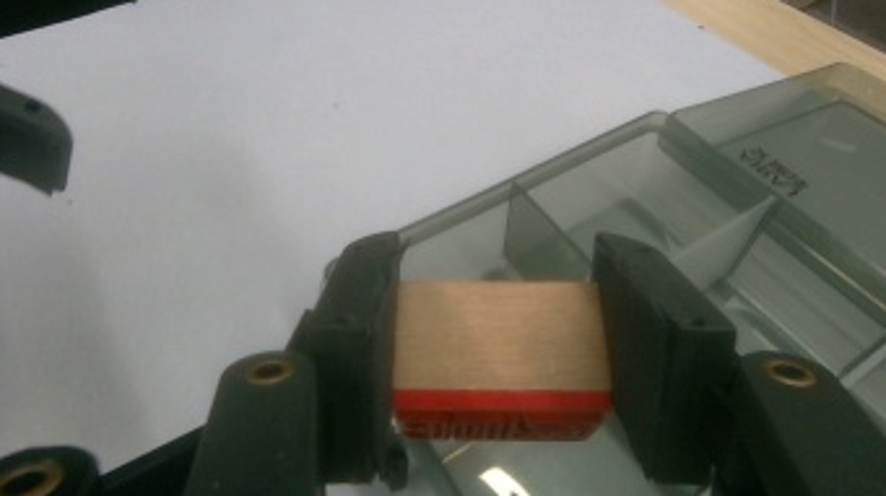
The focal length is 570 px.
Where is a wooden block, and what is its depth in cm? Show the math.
Pixel: (502, 362)
Opposite edges: (501, 281), (501, 440)
Size in the image = 440 - 281 = 159 px
True size ≈ 2.4 cm
Distance = focal length * true size / size in the image = 570 * 2.4 / 159 = 8.6 cm
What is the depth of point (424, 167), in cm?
23.7
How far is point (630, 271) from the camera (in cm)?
8.3
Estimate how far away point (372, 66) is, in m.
0.281
